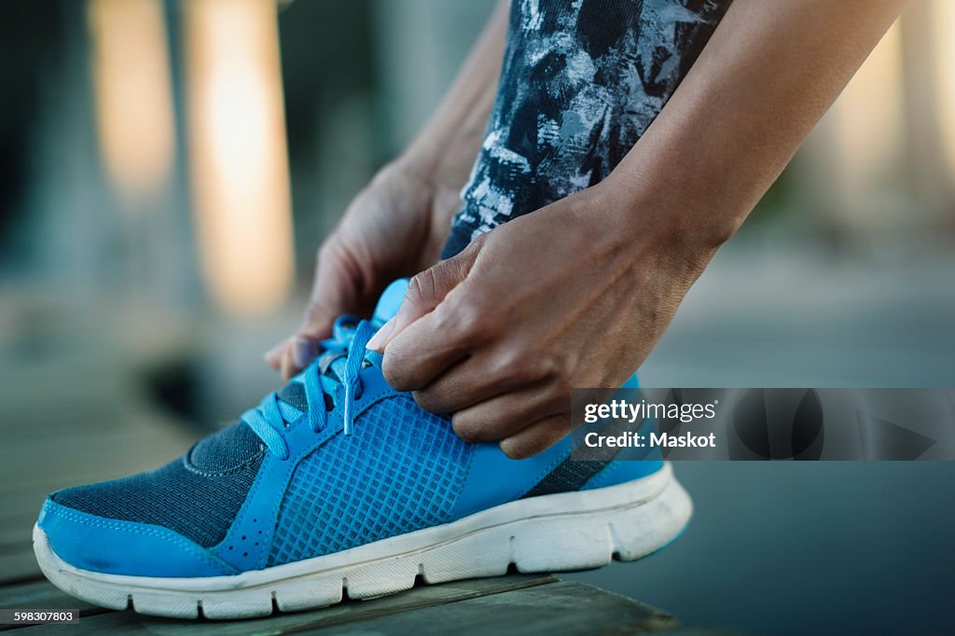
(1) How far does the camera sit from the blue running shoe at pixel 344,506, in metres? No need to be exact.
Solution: ~0.56 m
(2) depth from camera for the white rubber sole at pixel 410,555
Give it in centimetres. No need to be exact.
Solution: ~56 cm
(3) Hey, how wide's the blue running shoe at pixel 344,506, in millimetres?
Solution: ~112 mm
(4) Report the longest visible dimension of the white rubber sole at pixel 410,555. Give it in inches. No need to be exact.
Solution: ~10 in
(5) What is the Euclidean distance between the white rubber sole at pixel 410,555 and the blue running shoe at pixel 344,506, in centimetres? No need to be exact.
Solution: ~3 cm
